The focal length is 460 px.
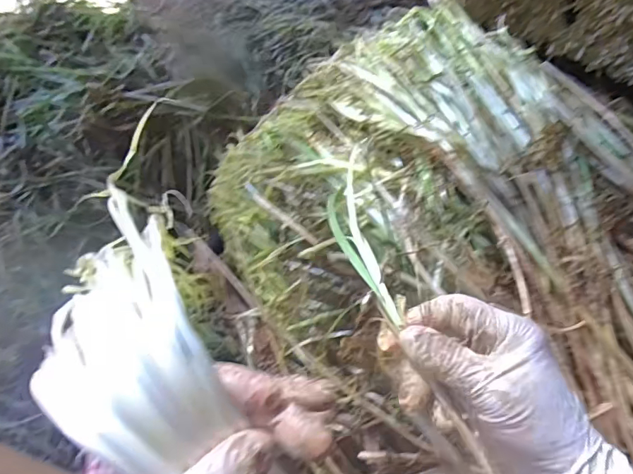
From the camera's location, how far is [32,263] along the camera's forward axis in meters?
0.86

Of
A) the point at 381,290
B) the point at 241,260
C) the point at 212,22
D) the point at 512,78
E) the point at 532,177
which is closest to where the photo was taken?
the point at 381,290

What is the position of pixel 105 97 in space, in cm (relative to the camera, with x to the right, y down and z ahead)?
(-39.6, -26.2, 85.5)

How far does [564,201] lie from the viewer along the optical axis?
44.0 centimetres

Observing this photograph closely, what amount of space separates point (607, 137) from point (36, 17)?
1099 millimetres

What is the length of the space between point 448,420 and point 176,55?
987 millimetres

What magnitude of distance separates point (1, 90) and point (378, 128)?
0.80 m

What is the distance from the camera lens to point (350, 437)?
46.6 centimetres

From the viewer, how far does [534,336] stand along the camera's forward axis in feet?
0.83

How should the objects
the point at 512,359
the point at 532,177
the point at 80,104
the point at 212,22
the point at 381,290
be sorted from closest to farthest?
the point at 512,359 < the point at 381,290 < the point at 532,177 < the point at 80,104 < the point at 212,22

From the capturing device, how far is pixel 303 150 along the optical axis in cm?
60.6

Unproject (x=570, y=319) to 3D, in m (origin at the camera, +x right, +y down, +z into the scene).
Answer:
(0.227, 0.074, 0.407)

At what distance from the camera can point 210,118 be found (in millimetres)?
981

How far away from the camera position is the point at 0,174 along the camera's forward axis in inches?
34.14

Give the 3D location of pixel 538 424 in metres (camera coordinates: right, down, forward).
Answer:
(0.112, 0.095, 0.230)

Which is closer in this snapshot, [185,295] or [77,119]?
[185,295]

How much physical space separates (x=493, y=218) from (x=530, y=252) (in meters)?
0.04

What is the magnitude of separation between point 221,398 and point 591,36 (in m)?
1.17

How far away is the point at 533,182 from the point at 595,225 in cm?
6.8

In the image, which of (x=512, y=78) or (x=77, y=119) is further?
(x=77, y=119)

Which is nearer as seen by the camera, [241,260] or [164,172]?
[241,260]

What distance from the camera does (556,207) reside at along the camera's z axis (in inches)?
17.20

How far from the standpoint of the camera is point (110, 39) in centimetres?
103.3
